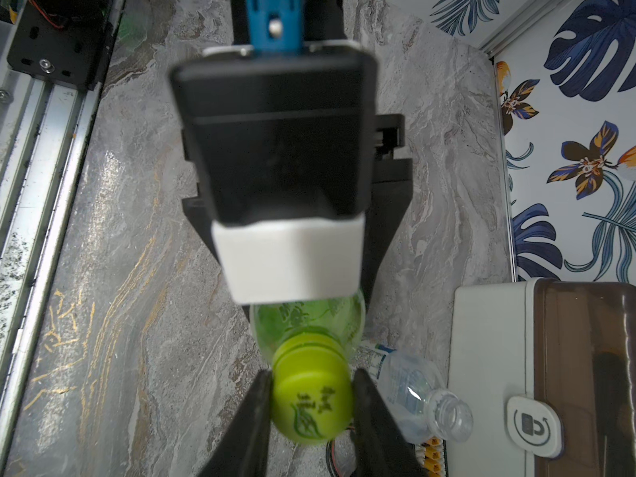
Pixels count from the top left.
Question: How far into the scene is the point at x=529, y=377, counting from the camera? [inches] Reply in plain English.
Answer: The depth of the point at x=529, y=377 is 13.2 inches.

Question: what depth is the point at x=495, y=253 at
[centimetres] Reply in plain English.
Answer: Measured from the camera, the point at x=495, y=253 is 54.5 centimetres away.

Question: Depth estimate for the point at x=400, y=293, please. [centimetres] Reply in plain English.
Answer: From the lens, the point at x=400, y=293 is about 43.5 centimetres away.

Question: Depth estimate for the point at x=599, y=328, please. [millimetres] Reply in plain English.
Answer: Seen from the camera, the point at x=599, y=328 lies at a depth of 304 millimetres.

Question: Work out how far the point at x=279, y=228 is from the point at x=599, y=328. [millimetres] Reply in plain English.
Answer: As the crow flies, the point at x=279, y=228 to the point at x=599, y=328 is 413 millimetres.

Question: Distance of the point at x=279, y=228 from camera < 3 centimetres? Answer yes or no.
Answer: No.

